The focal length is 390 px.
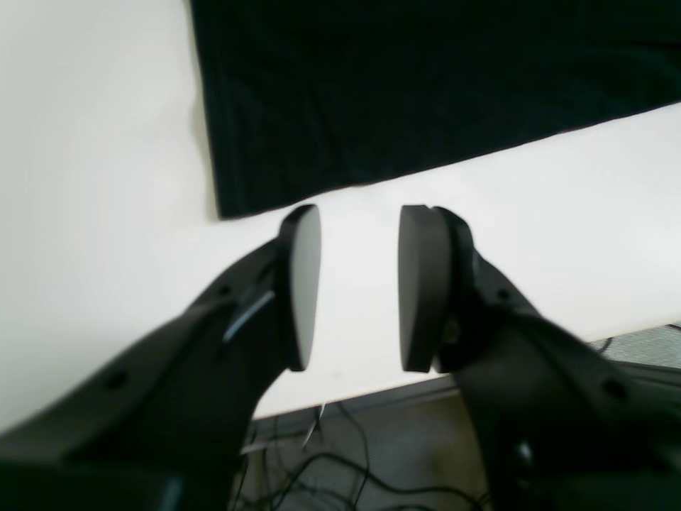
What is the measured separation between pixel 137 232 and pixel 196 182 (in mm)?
51

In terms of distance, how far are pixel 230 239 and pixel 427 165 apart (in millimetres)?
135

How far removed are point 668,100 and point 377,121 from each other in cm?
18.3

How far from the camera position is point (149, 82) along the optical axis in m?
0.289

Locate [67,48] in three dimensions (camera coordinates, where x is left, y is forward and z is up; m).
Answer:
(0.211, 0.312, 0.161)

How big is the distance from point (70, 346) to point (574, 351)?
291mm

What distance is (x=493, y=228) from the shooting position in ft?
0.747

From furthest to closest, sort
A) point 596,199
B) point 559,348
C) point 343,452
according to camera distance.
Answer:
point 343,452 > point 596,199 > point 559,348

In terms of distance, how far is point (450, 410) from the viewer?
0.876 metres

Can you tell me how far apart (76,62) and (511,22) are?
1.053 feet

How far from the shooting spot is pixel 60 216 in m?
0.280

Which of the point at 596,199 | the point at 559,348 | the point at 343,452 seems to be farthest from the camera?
the point at 343,452

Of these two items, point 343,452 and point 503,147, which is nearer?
point 503,147

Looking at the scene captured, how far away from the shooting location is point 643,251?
0.689ft

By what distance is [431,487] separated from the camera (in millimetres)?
851

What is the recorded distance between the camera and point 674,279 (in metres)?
0.204

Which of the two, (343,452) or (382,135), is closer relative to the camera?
(382,135)

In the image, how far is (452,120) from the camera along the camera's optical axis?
246 mm

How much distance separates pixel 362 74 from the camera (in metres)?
0.261

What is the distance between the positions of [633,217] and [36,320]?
38.3 centimetres

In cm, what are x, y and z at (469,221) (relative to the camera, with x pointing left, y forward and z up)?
(-7.9, 23.1, 2.1)

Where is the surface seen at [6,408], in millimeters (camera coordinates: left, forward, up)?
(215, 258, -99)
